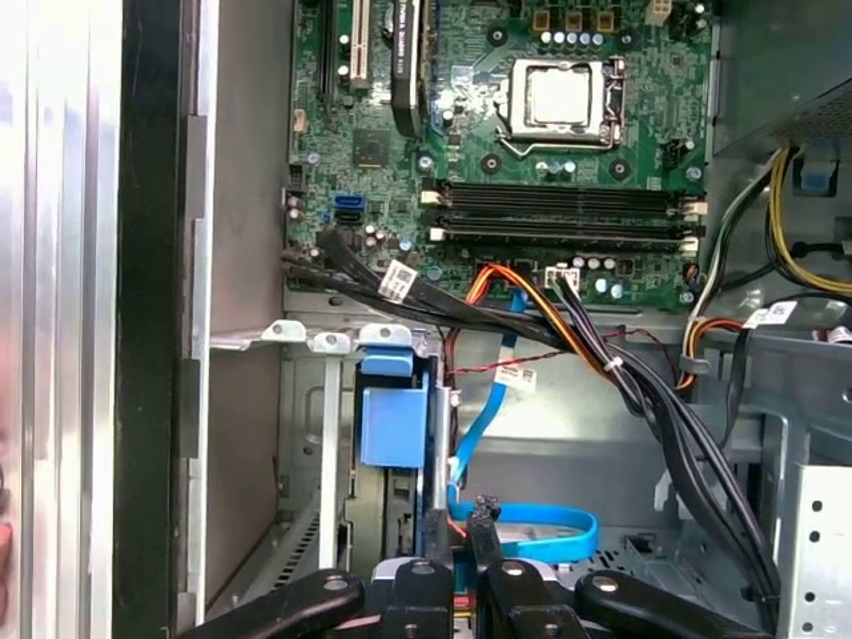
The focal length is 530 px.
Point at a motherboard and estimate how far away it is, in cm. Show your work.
Location: (519, 133)
Endpoints: (289, 141), (704, 156)
Span in the image = sqrt((704 - 289)^2 + (156 - 141)^2) = 415 px
True span ≈ 24.3 cm
Depth = focal length * true span / span in the image = 530 * 24.3 / 415 = 31.0 cm
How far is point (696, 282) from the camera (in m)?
0.304
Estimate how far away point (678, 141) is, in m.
0.299
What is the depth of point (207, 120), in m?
0.163
